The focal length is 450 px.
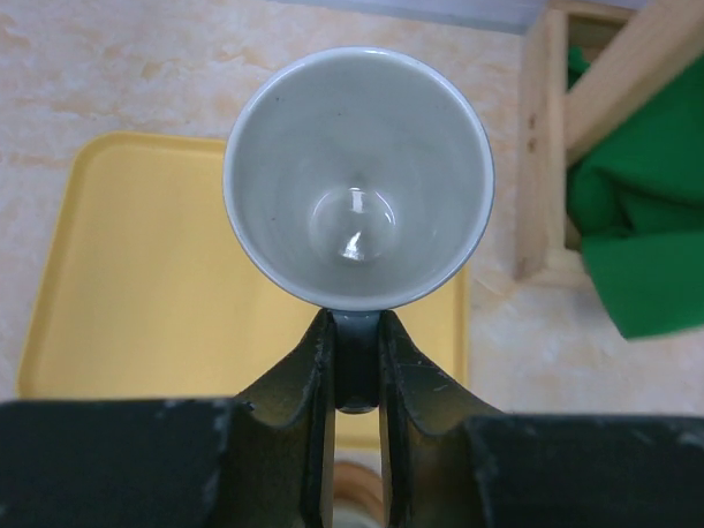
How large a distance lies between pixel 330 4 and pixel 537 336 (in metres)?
0.35

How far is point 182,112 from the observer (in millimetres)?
375

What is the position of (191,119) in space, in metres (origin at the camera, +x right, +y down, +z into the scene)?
(-0.133, -0.120, 0.374)

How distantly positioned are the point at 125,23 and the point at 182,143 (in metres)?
0.14

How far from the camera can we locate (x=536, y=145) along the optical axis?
35.1cm

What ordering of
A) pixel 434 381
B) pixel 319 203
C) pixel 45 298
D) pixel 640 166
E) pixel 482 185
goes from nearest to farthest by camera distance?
pixel 434 381 → pixel 482 185 → pixel 319 203 → pixel 640 166 → pixel 45 298

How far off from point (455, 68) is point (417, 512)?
0.41 m

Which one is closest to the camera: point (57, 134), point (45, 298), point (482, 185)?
point (482, 185)

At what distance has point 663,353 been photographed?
1.136 ft

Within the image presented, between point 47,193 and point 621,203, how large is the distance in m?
0.43

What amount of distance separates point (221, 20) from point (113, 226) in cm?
21.0

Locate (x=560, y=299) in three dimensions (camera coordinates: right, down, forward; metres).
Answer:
(0.165, 0.028, 0.353)

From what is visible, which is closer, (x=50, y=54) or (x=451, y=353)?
(x=451, y=353)

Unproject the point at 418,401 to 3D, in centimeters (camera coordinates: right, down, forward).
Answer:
(1.1, 2.4, 7.7)

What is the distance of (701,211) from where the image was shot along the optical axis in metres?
0.29

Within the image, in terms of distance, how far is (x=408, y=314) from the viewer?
1.110ft

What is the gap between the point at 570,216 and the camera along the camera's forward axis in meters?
0.34

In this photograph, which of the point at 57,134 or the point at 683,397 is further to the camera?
the point at 57,134

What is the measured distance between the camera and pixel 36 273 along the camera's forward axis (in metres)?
0.33

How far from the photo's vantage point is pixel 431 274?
11.3 centimetres

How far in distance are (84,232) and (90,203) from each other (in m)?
0.02

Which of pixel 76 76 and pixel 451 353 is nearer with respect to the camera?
pixel 451 353

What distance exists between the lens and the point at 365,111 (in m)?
0.13
